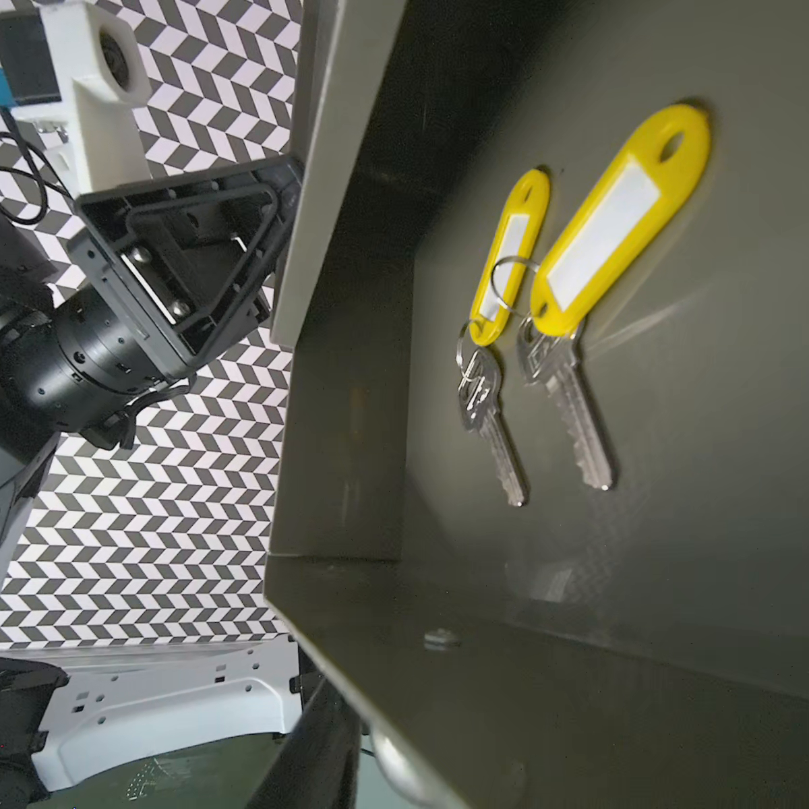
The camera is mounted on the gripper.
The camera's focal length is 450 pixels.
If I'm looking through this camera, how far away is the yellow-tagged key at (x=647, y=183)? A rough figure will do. approximately 96 millimeters
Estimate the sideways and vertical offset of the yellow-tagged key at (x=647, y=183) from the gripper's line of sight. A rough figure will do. right by 51 millimeters, up by 85 millimeters
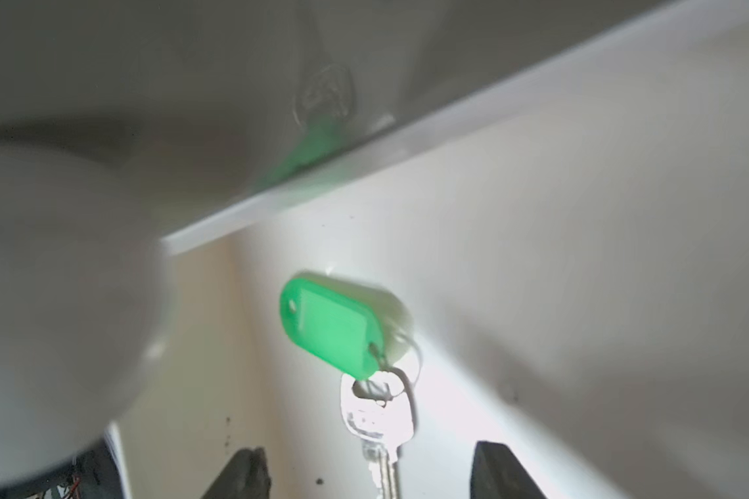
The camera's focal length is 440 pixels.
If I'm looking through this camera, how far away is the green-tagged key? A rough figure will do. approximately 153 millimeters
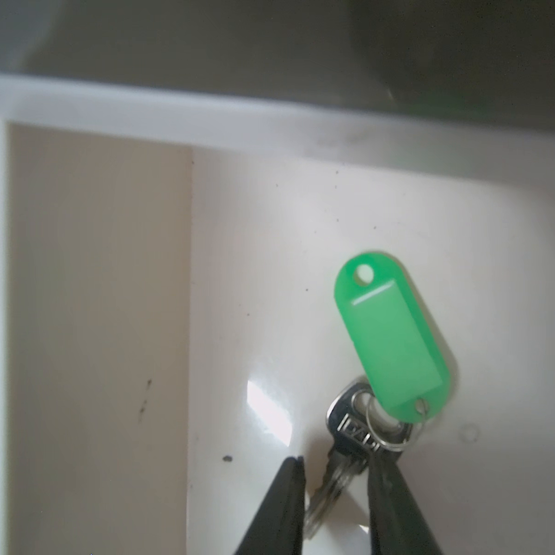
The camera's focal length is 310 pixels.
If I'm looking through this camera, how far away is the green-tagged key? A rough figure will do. approximately 90 millimeters
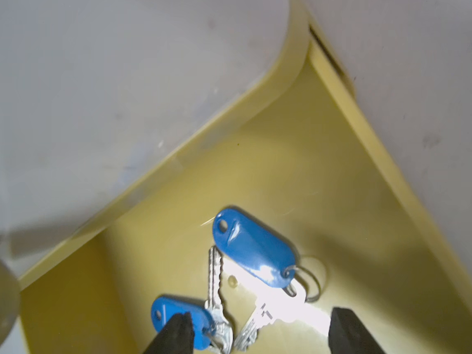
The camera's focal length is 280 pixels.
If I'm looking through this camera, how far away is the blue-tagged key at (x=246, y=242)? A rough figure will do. approximately 140 millimeters
